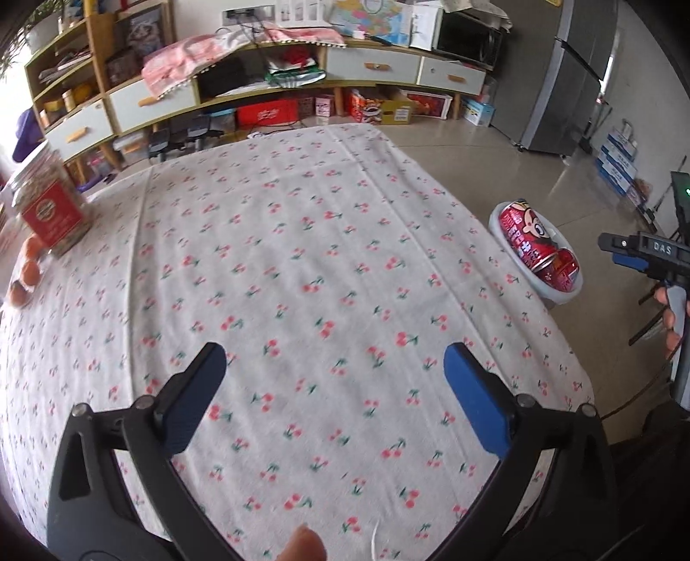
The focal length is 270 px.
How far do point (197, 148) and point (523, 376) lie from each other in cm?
115.4

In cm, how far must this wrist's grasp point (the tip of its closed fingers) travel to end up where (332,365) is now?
7.1

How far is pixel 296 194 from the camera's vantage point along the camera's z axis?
30.0cm

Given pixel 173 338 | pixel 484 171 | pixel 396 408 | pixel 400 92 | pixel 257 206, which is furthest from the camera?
pixel 400 92

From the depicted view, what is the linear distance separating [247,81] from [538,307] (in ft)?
4.083

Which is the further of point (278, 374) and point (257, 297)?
point (257, 297)

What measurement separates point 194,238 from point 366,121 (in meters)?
1.112

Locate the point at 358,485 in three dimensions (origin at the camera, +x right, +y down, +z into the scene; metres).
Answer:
(0.017, 0.148, 0.139)

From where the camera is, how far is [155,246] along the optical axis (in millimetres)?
246

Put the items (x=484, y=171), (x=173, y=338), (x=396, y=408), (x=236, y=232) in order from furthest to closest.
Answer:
(x=484, y=171)
(x=236, y=232)
(x=173, y=338)
(x=396, y=408)

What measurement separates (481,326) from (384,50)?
1227mm

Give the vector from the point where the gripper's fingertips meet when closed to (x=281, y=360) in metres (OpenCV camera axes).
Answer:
(-0.040, 0.033, 0.062)

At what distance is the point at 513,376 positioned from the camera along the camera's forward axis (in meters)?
0.183

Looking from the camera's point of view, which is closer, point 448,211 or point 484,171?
point 448,211

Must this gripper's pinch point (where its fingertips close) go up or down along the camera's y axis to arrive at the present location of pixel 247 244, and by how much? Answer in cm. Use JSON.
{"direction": "up", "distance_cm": 6.2}

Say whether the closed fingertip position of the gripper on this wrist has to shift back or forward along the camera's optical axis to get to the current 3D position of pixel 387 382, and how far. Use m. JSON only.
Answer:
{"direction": "forward", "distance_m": 0.055}

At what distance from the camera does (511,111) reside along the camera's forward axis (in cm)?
113.2

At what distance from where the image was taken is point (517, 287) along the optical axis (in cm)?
24.6

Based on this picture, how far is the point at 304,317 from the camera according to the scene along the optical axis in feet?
0.703

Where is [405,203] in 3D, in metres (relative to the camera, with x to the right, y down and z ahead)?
(0.085, -0.080, 0.300)

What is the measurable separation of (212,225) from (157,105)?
0.962m

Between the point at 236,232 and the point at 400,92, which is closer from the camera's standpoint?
the point at 236,232

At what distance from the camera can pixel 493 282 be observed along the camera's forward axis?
24.9 cm

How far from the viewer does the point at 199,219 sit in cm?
27.2

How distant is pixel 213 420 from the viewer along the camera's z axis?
6.29 inches

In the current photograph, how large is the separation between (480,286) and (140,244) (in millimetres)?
372

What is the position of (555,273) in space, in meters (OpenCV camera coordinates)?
(0.324, 0.004, 0.288)
